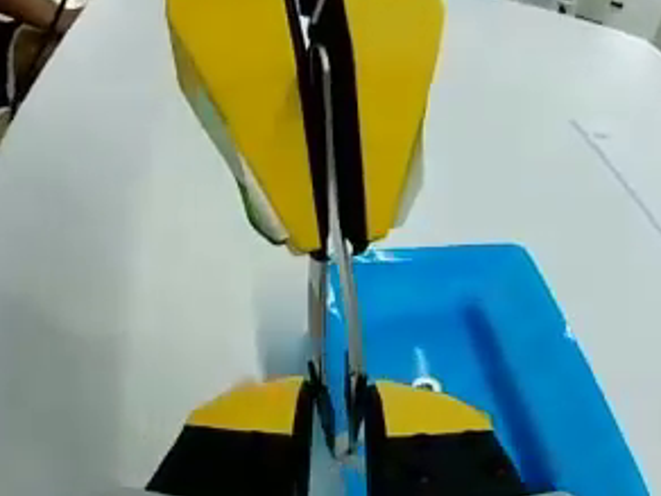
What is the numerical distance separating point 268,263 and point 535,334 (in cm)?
15.8

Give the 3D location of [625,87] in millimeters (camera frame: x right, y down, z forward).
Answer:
(472, -238, 627)

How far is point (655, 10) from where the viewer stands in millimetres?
2223

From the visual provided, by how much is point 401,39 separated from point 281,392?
0.075 m

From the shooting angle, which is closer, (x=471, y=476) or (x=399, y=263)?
(x=471, y=476)

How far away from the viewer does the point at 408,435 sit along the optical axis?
0.283 feet

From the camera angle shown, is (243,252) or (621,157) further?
(621,157)

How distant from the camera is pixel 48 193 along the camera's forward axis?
0.282 m

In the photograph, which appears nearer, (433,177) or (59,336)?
(59,336)

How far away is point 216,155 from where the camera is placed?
34.1 centimetres

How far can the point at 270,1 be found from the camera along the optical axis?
7.4cm

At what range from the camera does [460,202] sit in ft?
1.170

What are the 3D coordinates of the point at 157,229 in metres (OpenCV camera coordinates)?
(-0.107, -0.009, 0.284)

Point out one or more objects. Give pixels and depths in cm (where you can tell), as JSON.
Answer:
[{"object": "container", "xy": [499, 361], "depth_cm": 25.9}, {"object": "tweezers", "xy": [352, 291]}]

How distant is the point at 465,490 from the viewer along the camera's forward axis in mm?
69

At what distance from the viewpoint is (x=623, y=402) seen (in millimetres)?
255

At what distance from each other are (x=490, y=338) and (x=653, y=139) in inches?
17.88

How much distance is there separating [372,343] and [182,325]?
0.335ft
